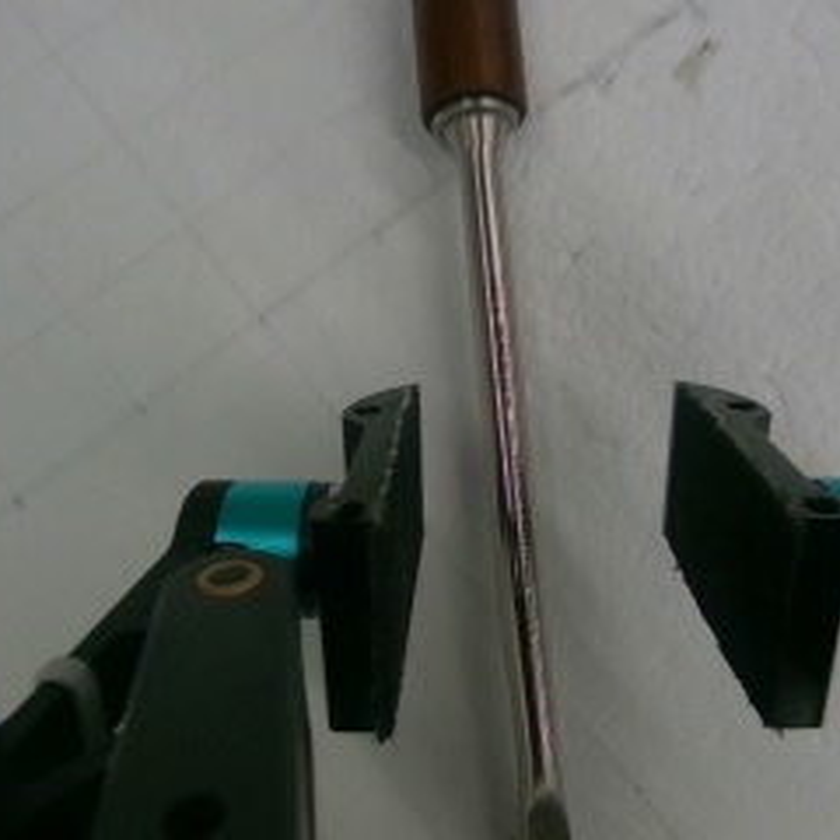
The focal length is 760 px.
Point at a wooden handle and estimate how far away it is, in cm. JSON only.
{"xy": [470, 68], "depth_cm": 11.7}
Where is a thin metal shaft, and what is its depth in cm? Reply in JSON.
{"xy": [477, 124], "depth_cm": 12.0}
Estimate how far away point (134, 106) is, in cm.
12.9
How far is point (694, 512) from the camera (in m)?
0.090
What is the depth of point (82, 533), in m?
0.119
